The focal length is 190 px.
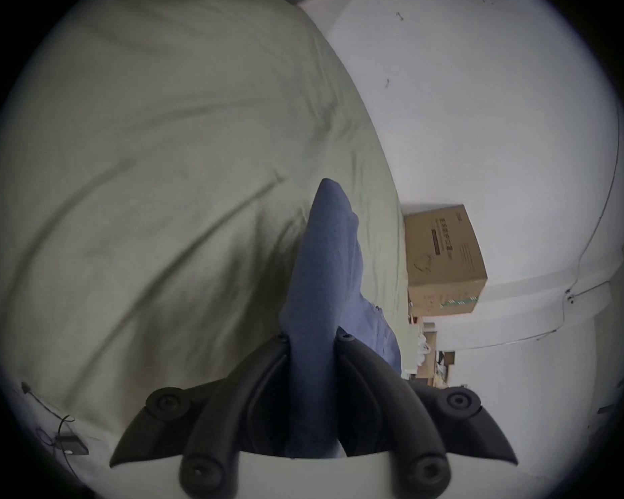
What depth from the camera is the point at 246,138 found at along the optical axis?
0.122 metres

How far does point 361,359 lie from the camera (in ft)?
0.232

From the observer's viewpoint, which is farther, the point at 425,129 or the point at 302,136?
the point at 425,129

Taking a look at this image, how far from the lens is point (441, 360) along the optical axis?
6.821 feet

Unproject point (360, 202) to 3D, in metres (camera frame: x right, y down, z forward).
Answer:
(0.092, -0.088, 0.346)

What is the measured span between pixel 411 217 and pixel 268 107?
139.2cm

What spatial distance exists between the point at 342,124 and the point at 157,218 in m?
0.394

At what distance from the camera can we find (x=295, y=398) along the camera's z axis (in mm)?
72

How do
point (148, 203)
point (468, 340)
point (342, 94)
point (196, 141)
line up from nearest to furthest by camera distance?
point (148, 203)
point (196, 141)
point (342, 94)
point (468, 340)

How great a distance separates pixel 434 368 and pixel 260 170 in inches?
86.41

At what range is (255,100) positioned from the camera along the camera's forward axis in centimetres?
13.2

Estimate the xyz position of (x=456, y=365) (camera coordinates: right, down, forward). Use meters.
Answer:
(2.257, 1.824, 2.067)

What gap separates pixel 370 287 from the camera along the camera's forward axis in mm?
336

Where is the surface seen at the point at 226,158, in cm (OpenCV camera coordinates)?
(-5.5, -5.9, 10.7)

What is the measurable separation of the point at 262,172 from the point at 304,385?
0.139 meters

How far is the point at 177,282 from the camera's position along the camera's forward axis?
76 millimetres

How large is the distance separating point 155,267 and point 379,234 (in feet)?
1.474

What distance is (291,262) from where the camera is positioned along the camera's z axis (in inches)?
6.08

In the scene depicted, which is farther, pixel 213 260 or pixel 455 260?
pixel 455 260

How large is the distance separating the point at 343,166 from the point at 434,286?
959 mm

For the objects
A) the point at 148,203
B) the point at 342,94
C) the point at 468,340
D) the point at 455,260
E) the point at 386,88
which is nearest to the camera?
the point at 148,203

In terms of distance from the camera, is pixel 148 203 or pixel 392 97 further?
pixel 392 97

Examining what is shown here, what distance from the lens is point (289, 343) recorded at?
8.6cm
